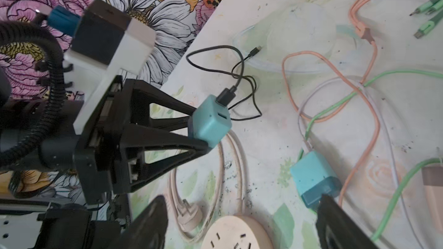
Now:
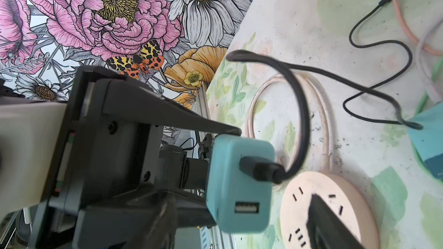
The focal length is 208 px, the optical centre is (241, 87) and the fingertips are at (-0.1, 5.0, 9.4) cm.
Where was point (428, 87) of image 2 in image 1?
[302, 142]
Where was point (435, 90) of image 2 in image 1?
[305, 144]
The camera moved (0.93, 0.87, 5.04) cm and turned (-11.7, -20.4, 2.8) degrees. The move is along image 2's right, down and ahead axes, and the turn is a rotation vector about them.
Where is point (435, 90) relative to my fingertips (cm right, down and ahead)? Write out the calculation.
Same point in image 1: (305, 144)
Lens distortion: small
With the camera's turn undone = (305, 144) rotated by (11.7, 20.4, -2.8) degrees = (399, 101)
Shift in x = 399 - 435 = -36 px
Pixels from centre = 399 - 241 = 158 px
Depth = (focal length * move right - pixels from centre * move ahead) / shift = (208 * 0.93 - 158 * 5.04) / (-36) = (193.44 - 796.32) / (-36) = -602.88 / (-36) = 16.7 cm
Right of the camera = (x - centre x) * depth / focal length = (435 - 241) * 16.7 / 208 = 15.6 cm
Down from the camera = (y - centre y) * depth / focal length = (90 - 87) * 16.7 / 208 = 0.2 cm
From the fingertips = (right, down, depth) - fingertips = (15.6, 0.2, 16.7) - (-0.1, 5.0, 9.4) = (15.7, -4.8, 7.3) cm
Is that point where the fingertips would close? no
